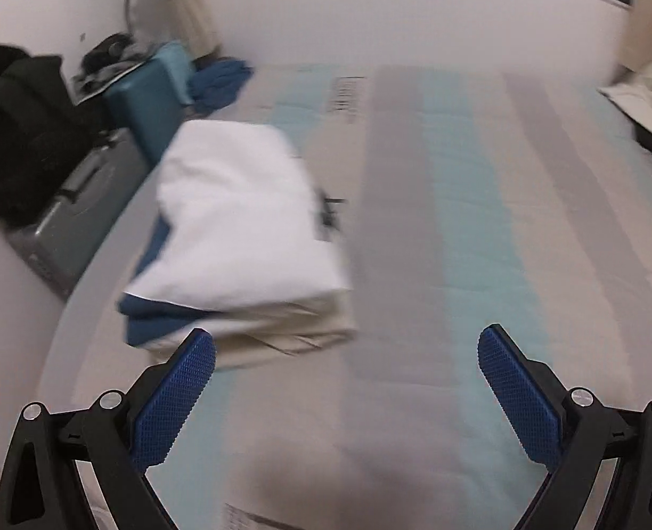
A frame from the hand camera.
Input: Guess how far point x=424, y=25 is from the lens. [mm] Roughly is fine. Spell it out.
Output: Eight hundred thirty-two millimetres.
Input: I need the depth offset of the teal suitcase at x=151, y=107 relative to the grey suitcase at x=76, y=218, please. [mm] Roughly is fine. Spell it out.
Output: Two hundred three millimetres.
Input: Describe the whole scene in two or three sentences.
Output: A gripper with two blue-padded fingers is held over a wide surface with grey, beige and light-blue stripes, which looks like a mattress or bed. A pile of folded fabric with a white piece on top sits left of centre. Cases and dark cloth items are gathered along the left side, near pale walls.
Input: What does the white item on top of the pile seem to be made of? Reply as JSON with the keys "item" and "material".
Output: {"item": "white item on top of the pile", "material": "fabric"}
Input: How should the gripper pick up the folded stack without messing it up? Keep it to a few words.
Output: Support it from underneath, keeping it level.
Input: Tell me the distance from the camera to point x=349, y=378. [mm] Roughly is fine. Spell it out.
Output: Three hundred ninety-one millimetres.
